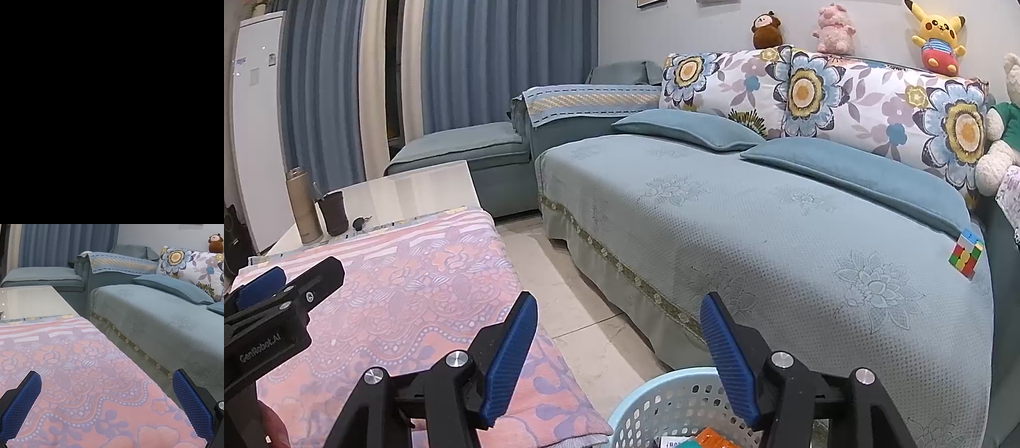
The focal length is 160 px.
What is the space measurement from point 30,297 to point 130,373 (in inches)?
28.07

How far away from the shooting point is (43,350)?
37.5 cm

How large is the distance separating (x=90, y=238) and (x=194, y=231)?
1.530 m

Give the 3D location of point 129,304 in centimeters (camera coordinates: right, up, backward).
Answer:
(9.3, 16.8, -87.6)

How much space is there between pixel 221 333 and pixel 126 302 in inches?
20.83

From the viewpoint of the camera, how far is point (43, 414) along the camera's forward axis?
220mm

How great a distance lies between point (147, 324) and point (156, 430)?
59.2 centimetres

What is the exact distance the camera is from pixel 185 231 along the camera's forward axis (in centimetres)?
133.7

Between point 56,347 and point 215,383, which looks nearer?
point 56,347

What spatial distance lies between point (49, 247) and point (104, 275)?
1332 mm

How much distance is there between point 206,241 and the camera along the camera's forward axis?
3.874ft

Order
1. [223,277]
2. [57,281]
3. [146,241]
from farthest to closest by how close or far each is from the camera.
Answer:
1. [146,241]
2. [57,281]
3. [223,277]

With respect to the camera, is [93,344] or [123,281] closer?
[93,344]

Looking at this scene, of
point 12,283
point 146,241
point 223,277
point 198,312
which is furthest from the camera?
point 146,241

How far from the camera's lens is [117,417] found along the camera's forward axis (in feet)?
0.781

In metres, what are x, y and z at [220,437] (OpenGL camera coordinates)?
(0.045, -0.043, -0.047)

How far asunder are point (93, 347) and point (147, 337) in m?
0.416

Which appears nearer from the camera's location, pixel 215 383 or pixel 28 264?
pixel 215 383

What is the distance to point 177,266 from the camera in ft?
3.868

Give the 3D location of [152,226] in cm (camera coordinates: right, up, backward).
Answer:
(52.3, 137.8, -169.5)

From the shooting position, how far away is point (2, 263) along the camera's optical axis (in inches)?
69.87

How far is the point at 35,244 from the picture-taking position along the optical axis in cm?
182.7

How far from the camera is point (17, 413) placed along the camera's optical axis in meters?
0.072
